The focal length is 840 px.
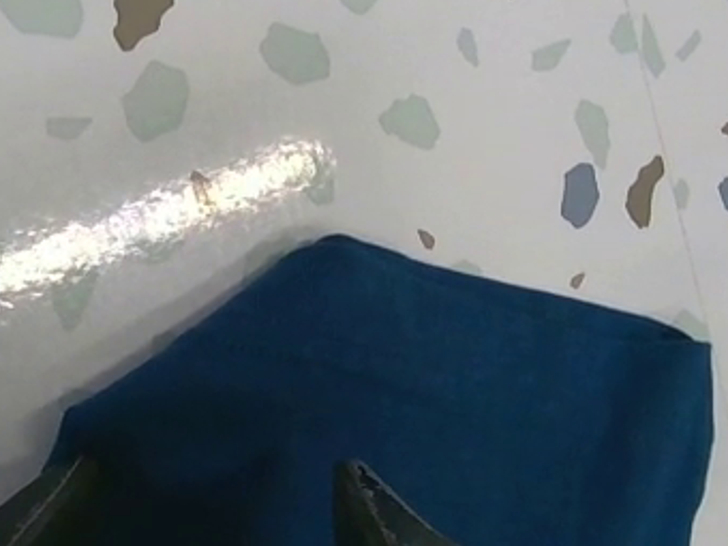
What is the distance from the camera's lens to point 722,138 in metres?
0.238

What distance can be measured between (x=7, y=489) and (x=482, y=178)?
4.81 inches

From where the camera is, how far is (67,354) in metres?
0.148

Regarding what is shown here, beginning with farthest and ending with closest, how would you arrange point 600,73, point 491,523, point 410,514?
point 600,73 → point 491,523 → point 410,514

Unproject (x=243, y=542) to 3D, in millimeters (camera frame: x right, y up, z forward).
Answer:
(-24, -54, 161)

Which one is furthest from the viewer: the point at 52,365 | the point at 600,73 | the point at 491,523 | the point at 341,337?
the point at 600,73

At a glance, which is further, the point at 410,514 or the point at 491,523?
the point at 491,523

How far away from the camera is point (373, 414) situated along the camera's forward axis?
175 millimetres

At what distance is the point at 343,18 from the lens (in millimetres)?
180

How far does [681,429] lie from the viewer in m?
0.219

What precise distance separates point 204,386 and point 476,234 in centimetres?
7.4

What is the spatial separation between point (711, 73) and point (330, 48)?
0.376 ft

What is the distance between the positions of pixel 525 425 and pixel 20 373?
114 millimetres

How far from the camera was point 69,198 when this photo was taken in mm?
149

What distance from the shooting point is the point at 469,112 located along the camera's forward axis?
196mm

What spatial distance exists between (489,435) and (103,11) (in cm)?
12.1

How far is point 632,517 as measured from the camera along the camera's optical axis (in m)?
0.212

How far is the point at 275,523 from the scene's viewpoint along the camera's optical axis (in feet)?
0.538

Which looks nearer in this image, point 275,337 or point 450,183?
point 275,337

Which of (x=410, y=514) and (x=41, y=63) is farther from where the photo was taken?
(x=41, y=63)

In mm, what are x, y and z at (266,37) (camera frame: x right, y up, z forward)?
(-20, 47, 170)

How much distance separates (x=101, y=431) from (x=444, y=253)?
0.085 m

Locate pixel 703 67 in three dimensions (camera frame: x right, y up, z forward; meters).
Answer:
(0.088, 0.053, 0.235)
